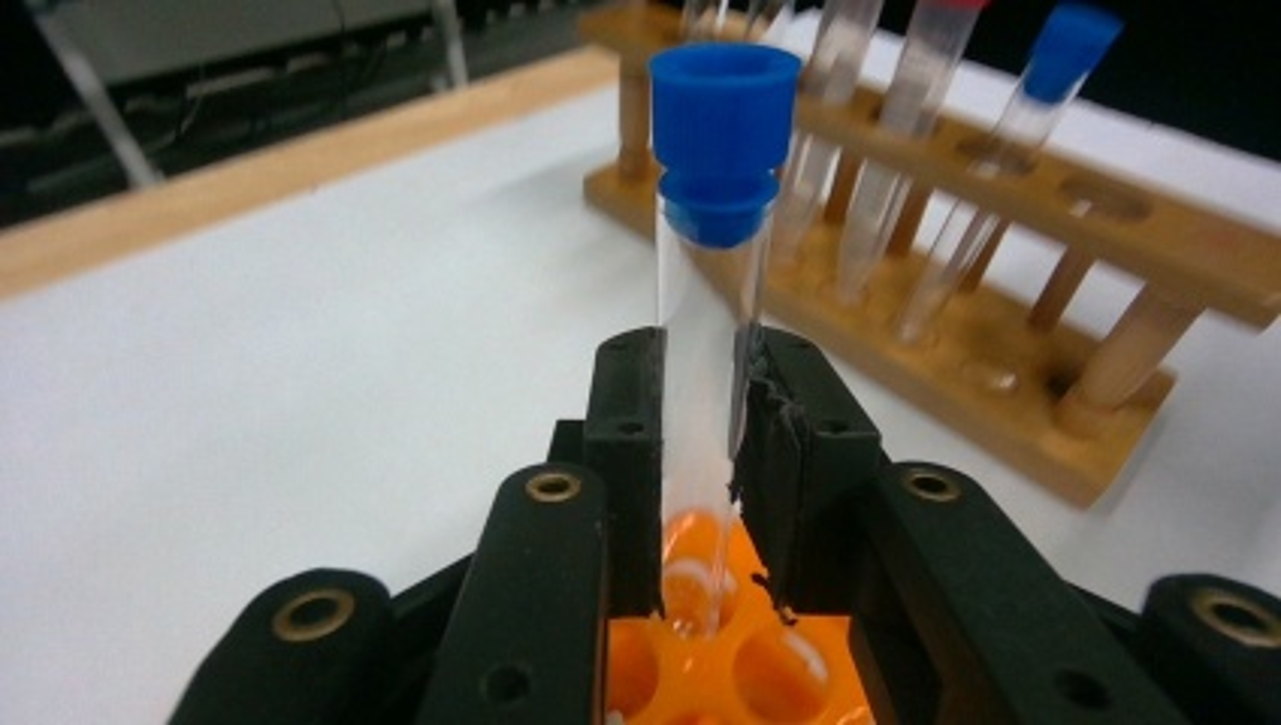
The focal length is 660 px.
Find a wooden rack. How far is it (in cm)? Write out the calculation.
Pixel: (1052, 394)
Edges: (958, 430), (1057, 154)
Apparent span = sqrt((1057 - 958)^2 + (430 - 154)^2) = 293 px
Actual span: about 9.0 cm
Distance = focal length * actual span / apparent span = 660 * 9.0 / 293 = 20.3 cm
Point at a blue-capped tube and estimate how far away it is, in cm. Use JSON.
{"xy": [723, 83], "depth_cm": 5.5}
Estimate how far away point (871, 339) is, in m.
0.234
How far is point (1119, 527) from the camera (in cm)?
20.0
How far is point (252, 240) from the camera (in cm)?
29.6
